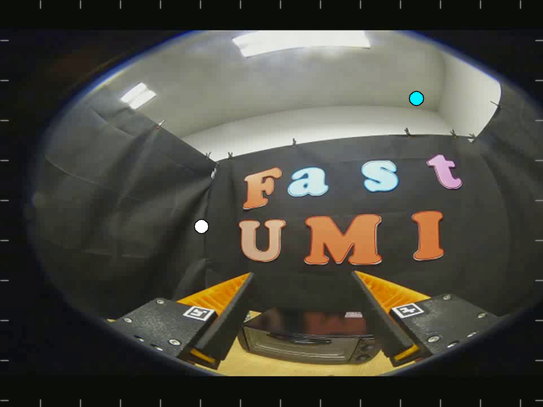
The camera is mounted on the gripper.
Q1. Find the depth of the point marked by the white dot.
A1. 112.2 centimetres

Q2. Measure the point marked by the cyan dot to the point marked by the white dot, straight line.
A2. 296.0 centimetres

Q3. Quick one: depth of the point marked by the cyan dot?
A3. 149.2 centimetres

